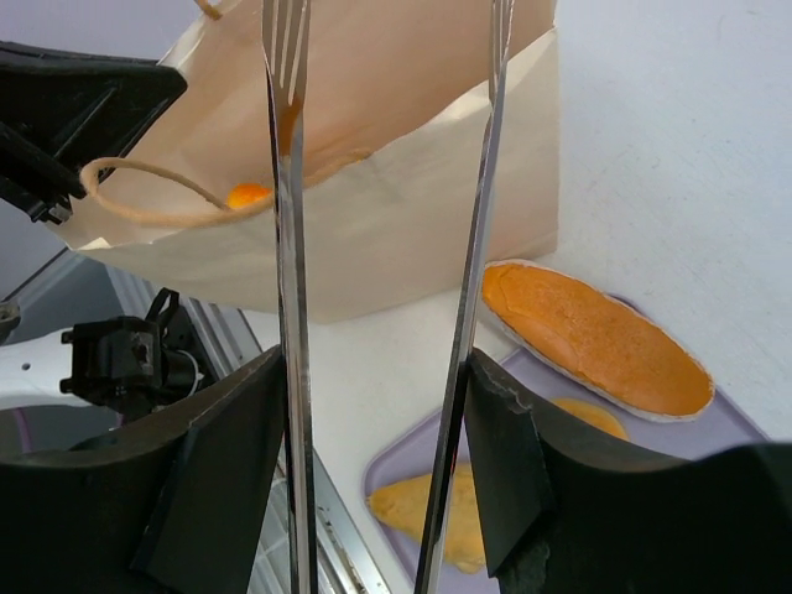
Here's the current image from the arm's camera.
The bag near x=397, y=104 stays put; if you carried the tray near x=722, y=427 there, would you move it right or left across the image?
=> Left.
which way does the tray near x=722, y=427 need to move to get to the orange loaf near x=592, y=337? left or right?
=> Left.
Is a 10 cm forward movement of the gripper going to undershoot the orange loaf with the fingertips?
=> Yes.
